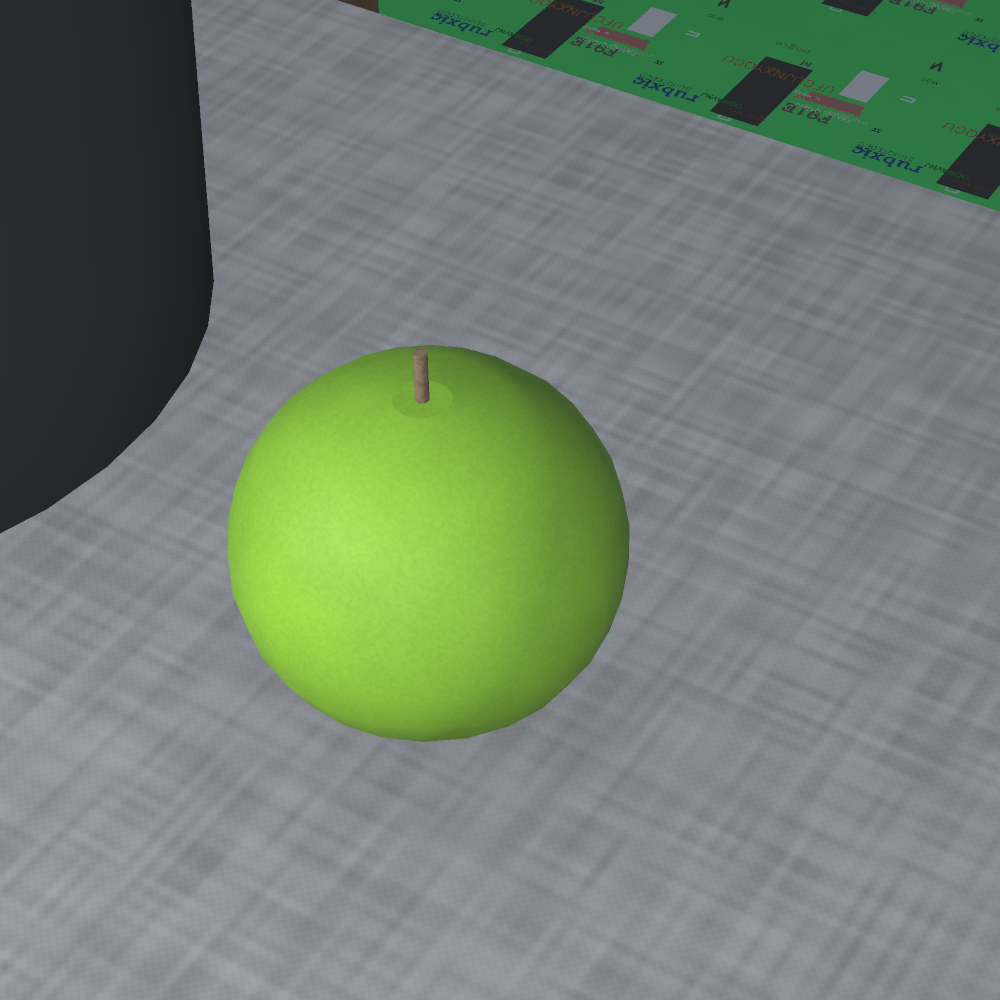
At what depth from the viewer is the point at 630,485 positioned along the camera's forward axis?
50.2 centimetres

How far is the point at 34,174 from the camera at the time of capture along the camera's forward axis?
453 mm

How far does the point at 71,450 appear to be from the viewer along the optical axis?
497 millimetres

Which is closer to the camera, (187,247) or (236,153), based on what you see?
(187,247)

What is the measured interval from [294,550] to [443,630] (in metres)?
0.029

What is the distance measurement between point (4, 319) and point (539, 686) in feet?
0.416

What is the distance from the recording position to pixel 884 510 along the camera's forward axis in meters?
0.495

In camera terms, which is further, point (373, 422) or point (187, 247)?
point (187, 247)

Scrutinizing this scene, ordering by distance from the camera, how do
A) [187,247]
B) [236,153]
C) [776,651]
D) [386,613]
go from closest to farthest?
[386,613]
[776,651]
[187,247]
[236,153]

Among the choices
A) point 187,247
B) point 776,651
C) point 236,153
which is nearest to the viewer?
point 776,651

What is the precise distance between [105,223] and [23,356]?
3.0 cm

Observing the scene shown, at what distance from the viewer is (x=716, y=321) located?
0.543m

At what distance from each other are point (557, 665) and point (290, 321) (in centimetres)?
15.1

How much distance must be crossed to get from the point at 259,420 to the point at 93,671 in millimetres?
78

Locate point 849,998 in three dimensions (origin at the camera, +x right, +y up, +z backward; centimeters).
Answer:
(5.8, -8.2, -40.5)

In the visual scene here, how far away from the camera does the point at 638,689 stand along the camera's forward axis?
0.458 m

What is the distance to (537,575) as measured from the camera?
0.411 meters

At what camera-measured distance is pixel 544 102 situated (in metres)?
0.611

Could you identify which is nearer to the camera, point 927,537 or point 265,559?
point 265,559

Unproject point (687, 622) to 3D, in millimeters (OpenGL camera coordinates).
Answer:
(36, -23, -472)

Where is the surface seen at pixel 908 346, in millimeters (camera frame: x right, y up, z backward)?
(89, 33, -535)

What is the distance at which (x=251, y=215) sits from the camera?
1.890 ft

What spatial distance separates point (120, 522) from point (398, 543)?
108 mm
